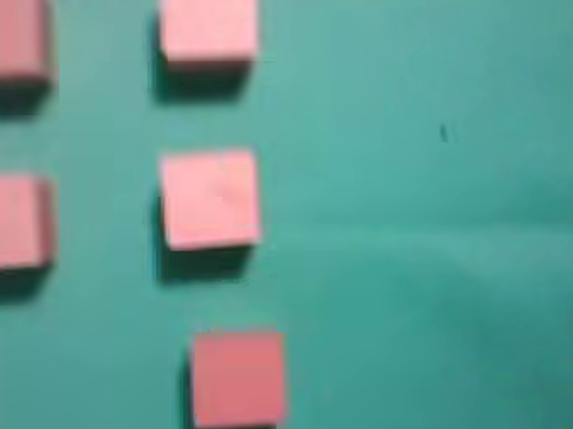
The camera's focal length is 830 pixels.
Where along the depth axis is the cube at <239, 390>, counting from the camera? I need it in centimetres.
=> ~27.1 cm.
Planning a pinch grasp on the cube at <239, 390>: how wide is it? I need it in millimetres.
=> ~30 mm.
